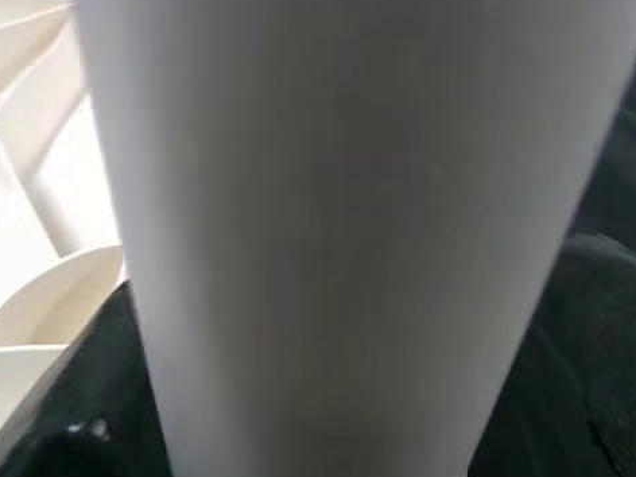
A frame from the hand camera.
less depth (the spot at (632, 469) vs the spot at (81, 201)) = the spot at (632, 469)
the leg seen at (351, 136) z distance from camera = 46 millimeters
which nearer the spot at (608, 353) or the spot at (282, 124) = the spot at (282, 124)
distance between the leg seen at (351, 136) and the spot at (608, 353) = 45 millimeters
the spot at (116, 315) range from camera = 68 millimeters
estimated 3D distance, the spot at (116, 315) to the spot at (632, 469) = 64 millimeters
distance camera to the spot at (611, 398) = 65 millimeters
depth of the spot at (43, 275) = 162 millimeters
